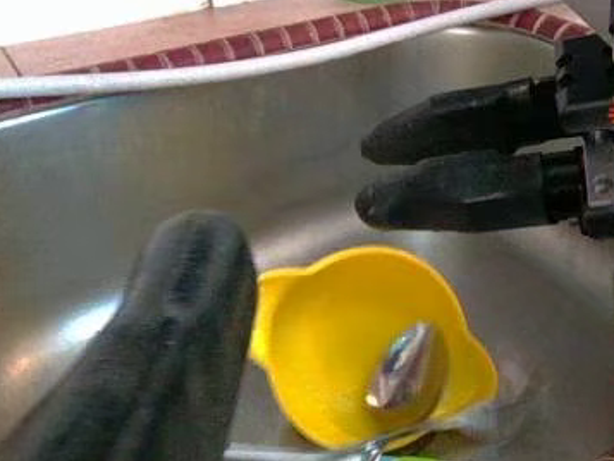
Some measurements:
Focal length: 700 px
- How far off is the metal spoon at (401,367) from whoever took this picture?
a: 341 mm b: 121 mm c: 204 mm
- a
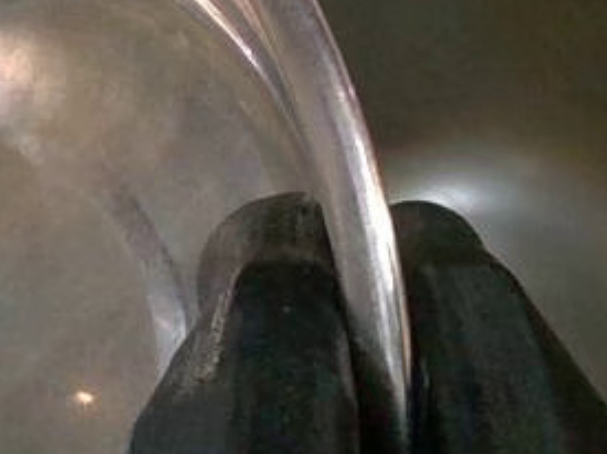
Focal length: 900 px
- How far off is the spot at pixel (345,126) from whoever took this picture?
a: 155 mm b: 332 mm c: 72 mm
- c
